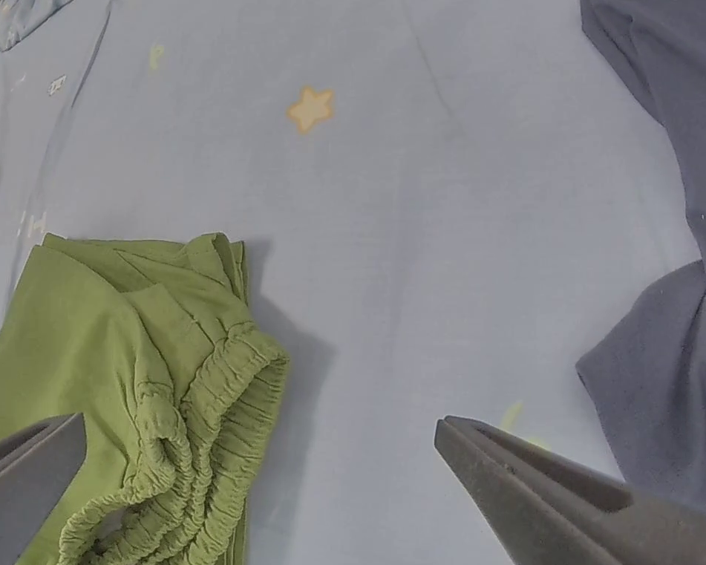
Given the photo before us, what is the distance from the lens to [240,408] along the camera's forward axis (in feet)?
0.584

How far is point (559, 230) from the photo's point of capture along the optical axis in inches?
6.98

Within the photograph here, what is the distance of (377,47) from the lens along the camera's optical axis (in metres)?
0.233

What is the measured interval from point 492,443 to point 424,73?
0.685ft

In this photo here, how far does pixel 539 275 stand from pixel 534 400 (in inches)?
2.17

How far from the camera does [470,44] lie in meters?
0.213

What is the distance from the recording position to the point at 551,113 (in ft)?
0.620

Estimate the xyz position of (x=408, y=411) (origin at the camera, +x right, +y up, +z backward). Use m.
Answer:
(0.027, -0.060, -0.180)

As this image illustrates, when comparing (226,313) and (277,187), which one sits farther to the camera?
(277,187)

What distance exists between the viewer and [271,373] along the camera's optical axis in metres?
0.183

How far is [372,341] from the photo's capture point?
0.193 meters

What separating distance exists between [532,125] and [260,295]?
0.176m

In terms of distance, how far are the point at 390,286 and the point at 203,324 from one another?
9.8 centimetres

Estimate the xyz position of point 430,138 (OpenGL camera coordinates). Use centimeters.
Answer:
(4.5, 7.8, -20.8)

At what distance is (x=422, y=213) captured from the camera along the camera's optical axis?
200 mm

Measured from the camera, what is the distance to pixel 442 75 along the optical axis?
21.4 cm

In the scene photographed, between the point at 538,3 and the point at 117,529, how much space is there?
39.3 centimetres

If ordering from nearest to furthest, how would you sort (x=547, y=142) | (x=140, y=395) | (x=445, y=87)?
1. (x=140, y=395)
2. (x=547, y=142)
3. (x=445, y=87)

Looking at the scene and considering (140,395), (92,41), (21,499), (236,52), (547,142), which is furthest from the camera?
(92,41)

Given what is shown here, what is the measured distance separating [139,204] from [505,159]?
0.857ft

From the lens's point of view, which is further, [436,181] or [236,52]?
[236,52]

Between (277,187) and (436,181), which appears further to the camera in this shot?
(277,187)

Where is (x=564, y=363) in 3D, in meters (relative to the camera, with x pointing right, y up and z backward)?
(0.094, -0.036, -0.164)
